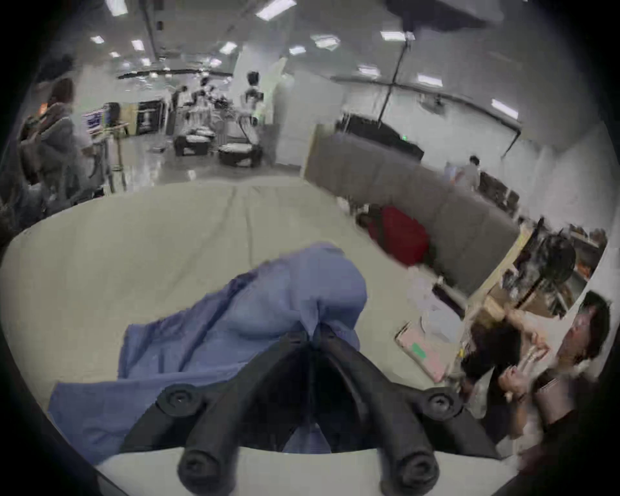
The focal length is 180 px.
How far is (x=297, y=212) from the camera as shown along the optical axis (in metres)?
0.71

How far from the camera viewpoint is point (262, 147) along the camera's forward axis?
2577 millimetres

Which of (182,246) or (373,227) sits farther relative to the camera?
(373,227)

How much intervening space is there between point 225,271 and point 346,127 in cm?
470.4

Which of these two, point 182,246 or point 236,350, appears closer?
point 236,350

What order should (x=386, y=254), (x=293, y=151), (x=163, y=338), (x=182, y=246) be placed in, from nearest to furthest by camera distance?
(x=163, y=338) < (x=182, y=246) < (x=386, y=254) < (x=293, y=151)

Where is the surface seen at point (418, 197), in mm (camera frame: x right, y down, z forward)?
(427, -203, 627)

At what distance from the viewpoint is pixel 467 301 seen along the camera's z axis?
538mm

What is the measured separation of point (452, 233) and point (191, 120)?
3.90 m

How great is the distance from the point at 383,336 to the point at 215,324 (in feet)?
1.13

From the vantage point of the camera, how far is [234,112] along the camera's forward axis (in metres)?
2.04

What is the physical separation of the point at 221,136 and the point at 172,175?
1642 mm

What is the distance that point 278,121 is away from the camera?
2.60m

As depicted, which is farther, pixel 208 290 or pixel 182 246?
pixel 182 246

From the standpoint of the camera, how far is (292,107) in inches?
92.19

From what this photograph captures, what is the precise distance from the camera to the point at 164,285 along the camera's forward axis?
30.3 centimetres

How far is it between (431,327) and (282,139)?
3146 mm

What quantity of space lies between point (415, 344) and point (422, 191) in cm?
55.0

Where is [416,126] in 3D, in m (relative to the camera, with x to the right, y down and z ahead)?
(3.049, -3.509, 3.963)

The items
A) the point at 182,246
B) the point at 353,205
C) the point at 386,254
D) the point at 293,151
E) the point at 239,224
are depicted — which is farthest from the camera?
the point at 293,151

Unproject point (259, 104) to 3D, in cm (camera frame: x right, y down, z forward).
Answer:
(-76.9, -219.1, 217.0)

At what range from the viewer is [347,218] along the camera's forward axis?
0.80m

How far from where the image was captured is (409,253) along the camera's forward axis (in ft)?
1.91
